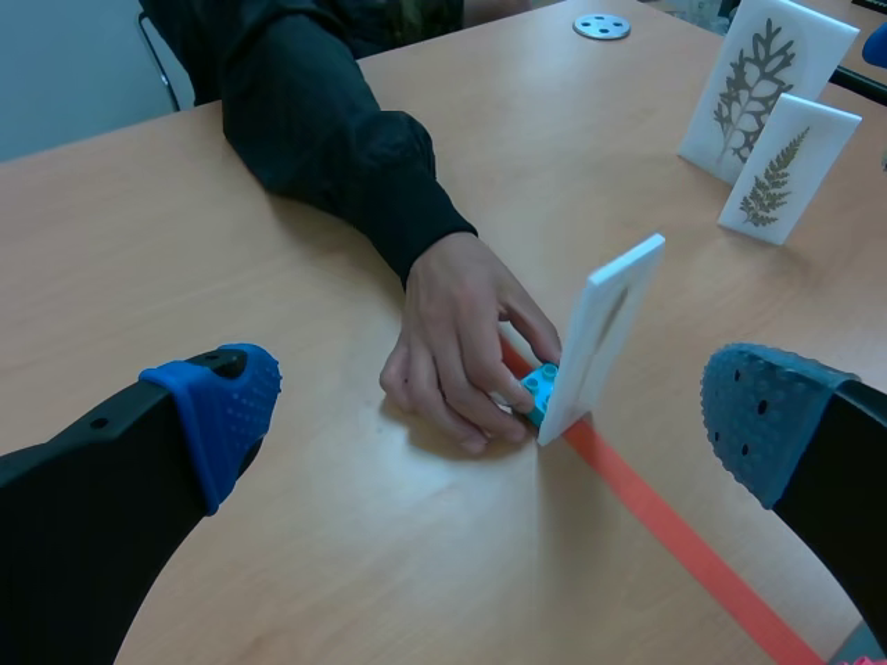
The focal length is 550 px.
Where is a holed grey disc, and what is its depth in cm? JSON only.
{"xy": [603, 25], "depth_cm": 72.8}
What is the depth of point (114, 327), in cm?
38.2
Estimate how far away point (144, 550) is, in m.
0.08
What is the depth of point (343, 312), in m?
0.39
